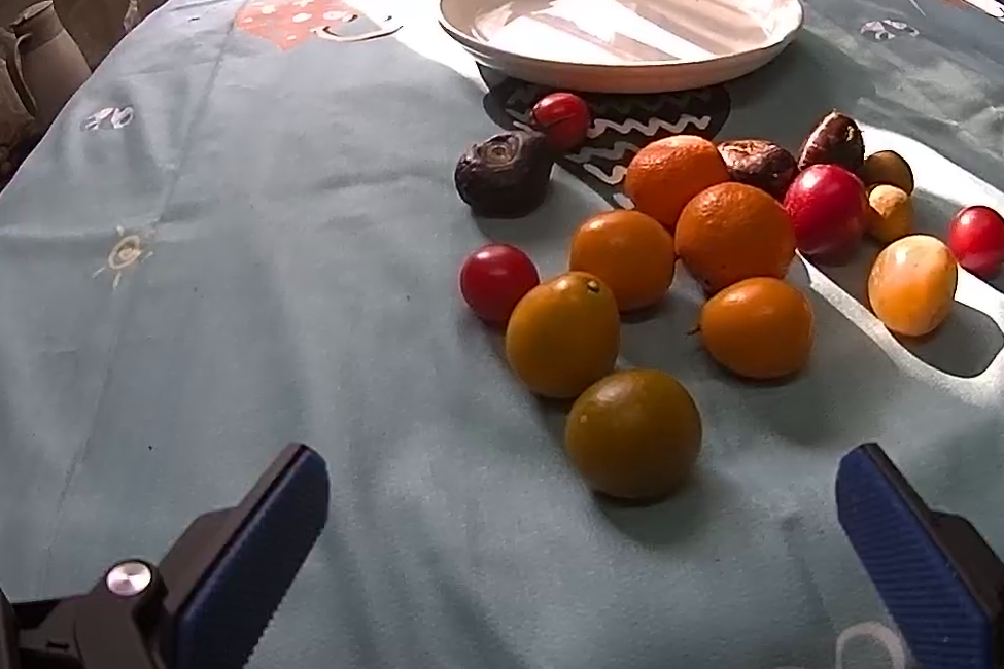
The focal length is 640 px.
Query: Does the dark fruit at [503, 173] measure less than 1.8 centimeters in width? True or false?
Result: false
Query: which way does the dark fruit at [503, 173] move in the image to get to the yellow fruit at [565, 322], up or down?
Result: down
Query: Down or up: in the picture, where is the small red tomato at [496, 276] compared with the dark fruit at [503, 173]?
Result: down
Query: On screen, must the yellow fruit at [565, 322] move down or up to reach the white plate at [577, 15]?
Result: up
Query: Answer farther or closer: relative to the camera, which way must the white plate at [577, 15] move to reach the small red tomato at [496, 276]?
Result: closer
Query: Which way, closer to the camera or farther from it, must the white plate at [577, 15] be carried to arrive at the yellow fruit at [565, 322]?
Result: closer
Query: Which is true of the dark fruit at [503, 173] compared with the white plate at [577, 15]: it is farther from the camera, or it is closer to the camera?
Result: closer
